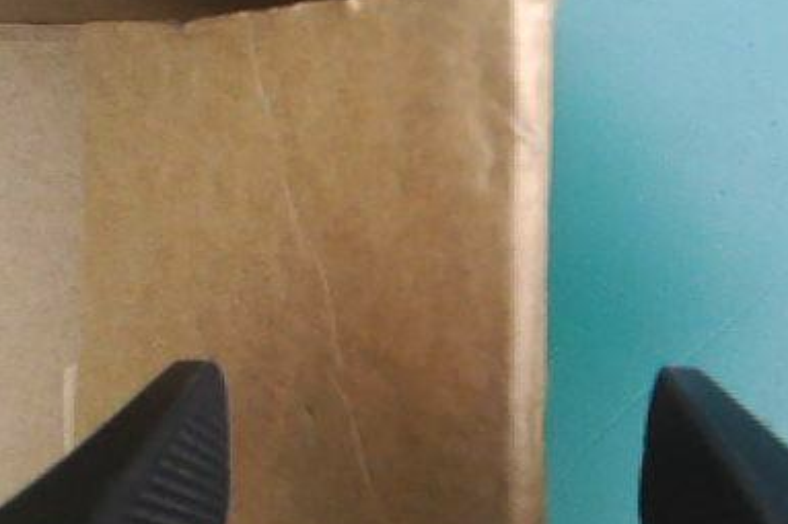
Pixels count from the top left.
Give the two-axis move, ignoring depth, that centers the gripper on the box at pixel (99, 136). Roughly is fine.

7 cm to the left, 0 cm up

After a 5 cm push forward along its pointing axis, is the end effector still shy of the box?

yes

